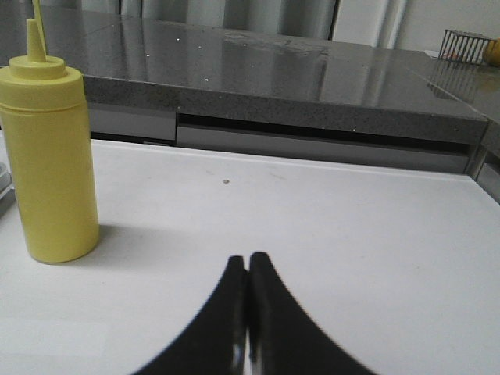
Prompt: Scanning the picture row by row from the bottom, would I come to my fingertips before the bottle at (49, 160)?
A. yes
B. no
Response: A

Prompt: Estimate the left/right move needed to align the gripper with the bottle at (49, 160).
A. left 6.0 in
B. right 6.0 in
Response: A

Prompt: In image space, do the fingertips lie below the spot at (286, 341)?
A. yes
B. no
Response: B

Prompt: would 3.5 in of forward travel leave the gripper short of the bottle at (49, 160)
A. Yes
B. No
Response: A

